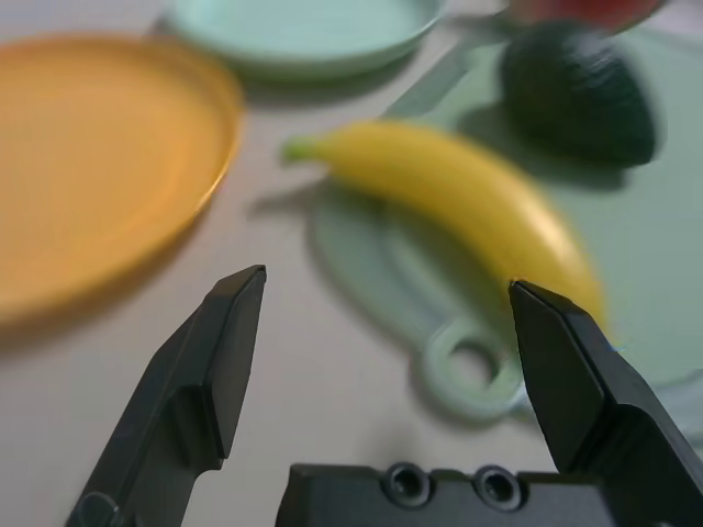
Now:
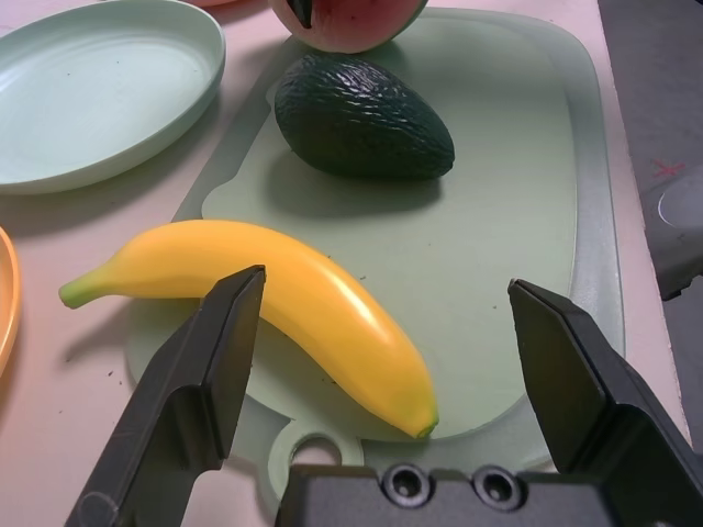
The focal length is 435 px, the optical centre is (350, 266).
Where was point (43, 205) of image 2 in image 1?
[253, 86]
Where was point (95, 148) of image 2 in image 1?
[306, 53]
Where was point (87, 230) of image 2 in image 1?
[289, 116]
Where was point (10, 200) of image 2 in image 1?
[226, 74]
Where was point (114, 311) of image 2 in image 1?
[303, 186]
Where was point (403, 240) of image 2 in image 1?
[582, 211]
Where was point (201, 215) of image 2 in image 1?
hidden
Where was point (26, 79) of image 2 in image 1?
out of view
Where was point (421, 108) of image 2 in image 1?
[642, 96]
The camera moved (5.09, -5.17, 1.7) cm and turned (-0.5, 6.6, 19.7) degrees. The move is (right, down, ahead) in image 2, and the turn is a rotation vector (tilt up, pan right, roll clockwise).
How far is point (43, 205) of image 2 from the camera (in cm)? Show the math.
In image 1: (253, 86)
Lens distortion: small
Without the rotation = (253, 86) rotated by (0.5, -6.6, -19.7) degrees = (140, 128)
Shift in x = 140 - 43 = 97 px
Pixels from centre = 140 - 350 = -210 px
Depth = (focal length * move right - pixels from centre * move ahead) / shift = (435 * 5.09 - (-210) * 1.7) / 97 = (2214.15 - (-357)) / 97 = 2571.15 / 97 = 26.5 cm
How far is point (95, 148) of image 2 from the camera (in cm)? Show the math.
In image 1: (306, 53)
Lens distortion: small
Without the rotation = (306, 53) rotated by (0.5, -6.6, -19.7) degrees = (182, 79)
Shift in x = 182 - 95 = 87 px
Pixels from centre = 182 - 350 = -168 px
Depth = (focal length * move right - pixels from centre * move ahead) / shift = (435 * 5.09 - (-168) * 1.7) / 87 = (2214.15 - (-285.6)) / 87 = 2499.75 / 87 = 28.7 cm
